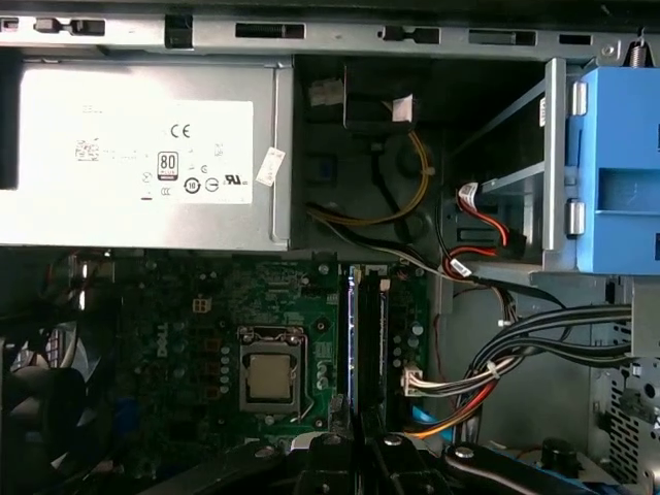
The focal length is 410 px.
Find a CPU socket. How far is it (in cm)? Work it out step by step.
Position in the image: (271, 350)
Endpoints: (271, 327), (271, 414)
Span in pixels = 414 - 327 = 87 px
Actual span: about 6.5 cm
Depth = focal length * actual span / span in pixels = 410 * 6.5 / 87 = 30.6 cm
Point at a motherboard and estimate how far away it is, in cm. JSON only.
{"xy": [232, 351], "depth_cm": 31.0}
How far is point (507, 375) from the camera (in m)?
0.34
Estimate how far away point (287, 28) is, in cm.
16.0
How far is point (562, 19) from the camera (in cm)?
15.8
